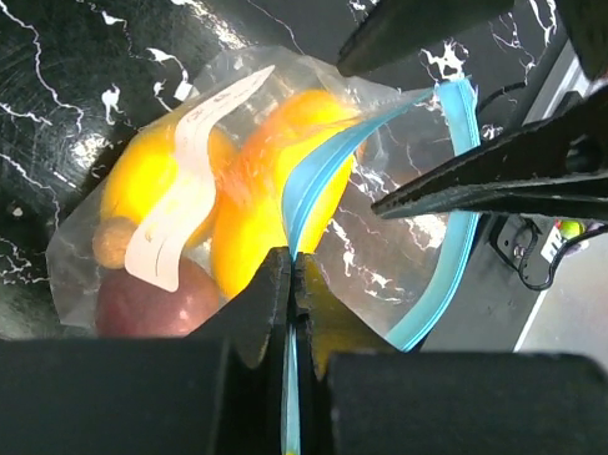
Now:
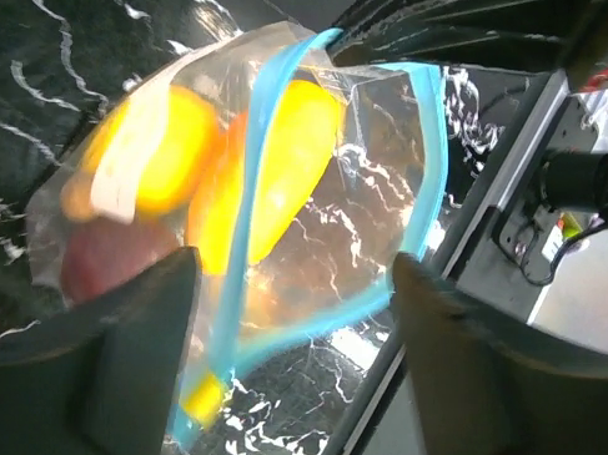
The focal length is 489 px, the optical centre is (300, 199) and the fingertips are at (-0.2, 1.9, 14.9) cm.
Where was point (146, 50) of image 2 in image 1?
[124, 58]
